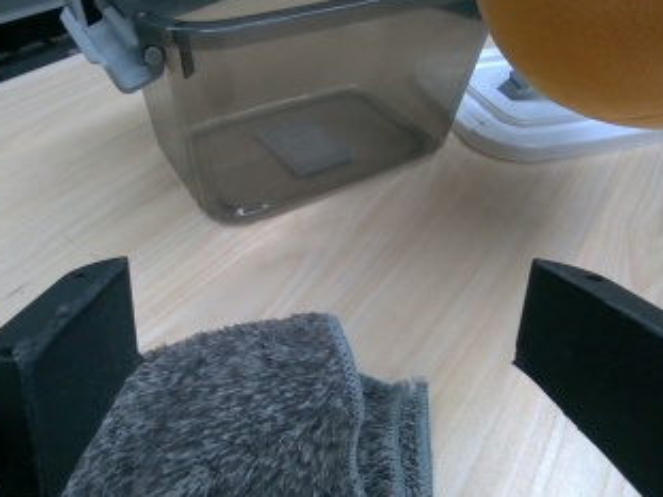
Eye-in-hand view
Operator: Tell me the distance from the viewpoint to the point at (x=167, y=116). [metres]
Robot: It's about 0.263 meters away.
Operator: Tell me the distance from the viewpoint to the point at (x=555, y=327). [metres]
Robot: It's about 0.087 meters away.
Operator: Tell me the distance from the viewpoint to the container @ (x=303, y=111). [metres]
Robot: It's about 0.256 meters away.
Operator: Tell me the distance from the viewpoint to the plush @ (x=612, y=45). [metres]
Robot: It's about 0.145 meters away.
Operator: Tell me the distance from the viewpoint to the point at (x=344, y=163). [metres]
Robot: It's about 0.304 meters away.
